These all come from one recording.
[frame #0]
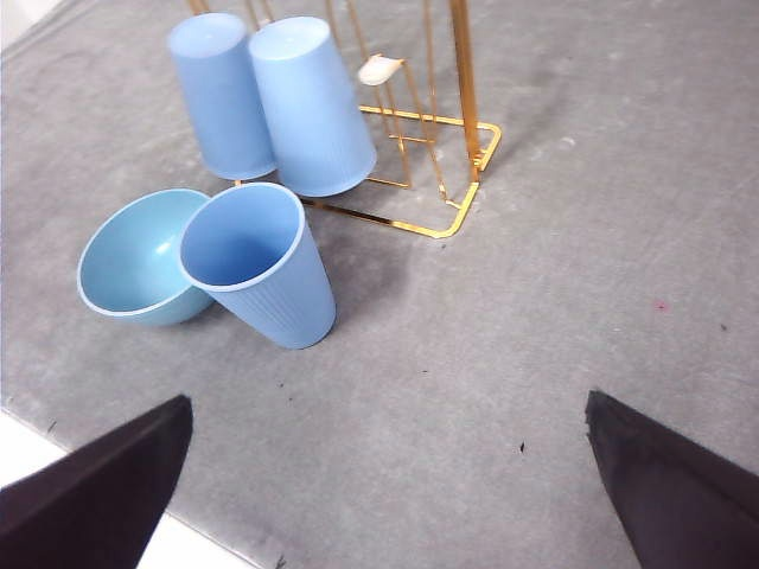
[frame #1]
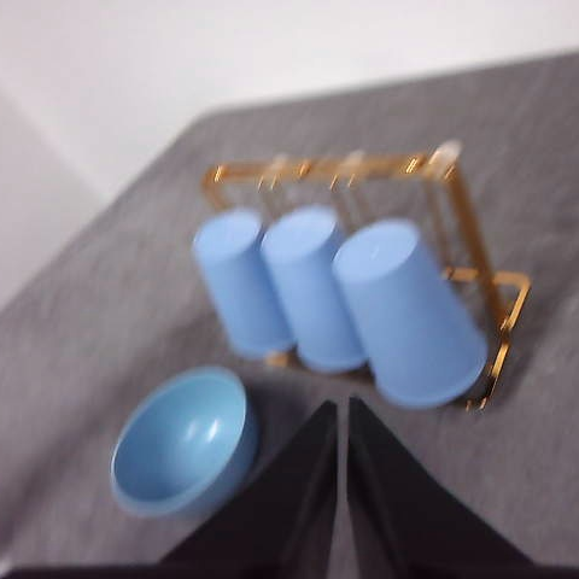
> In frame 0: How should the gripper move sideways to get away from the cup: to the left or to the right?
right
